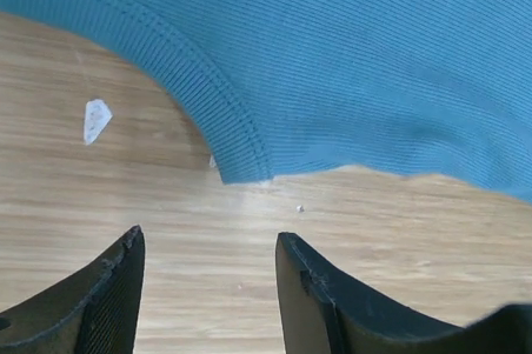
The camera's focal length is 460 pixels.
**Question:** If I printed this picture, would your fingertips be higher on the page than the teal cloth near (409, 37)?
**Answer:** no

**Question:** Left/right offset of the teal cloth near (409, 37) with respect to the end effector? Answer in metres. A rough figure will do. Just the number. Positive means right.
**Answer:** 0.08

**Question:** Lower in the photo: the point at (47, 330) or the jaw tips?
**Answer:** the point at (47, 330)

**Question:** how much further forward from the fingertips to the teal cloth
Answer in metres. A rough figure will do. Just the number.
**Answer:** 0.08

